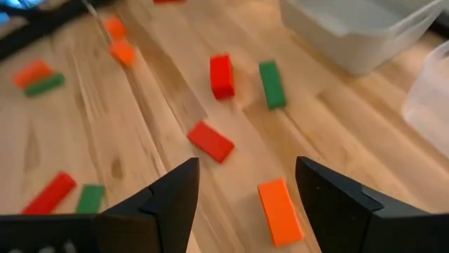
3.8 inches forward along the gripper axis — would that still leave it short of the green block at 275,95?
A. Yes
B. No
A.
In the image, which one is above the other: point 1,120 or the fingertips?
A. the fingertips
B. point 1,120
B.
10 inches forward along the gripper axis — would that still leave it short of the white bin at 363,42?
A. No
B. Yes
A.
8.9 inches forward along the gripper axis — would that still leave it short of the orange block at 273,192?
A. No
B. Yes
A.
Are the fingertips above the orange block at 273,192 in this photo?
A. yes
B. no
A.
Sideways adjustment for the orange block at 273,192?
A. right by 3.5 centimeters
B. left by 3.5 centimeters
A.
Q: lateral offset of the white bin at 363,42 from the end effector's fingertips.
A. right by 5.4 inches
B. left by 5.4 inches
A.
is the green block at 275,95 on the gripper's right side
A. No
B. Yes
B.
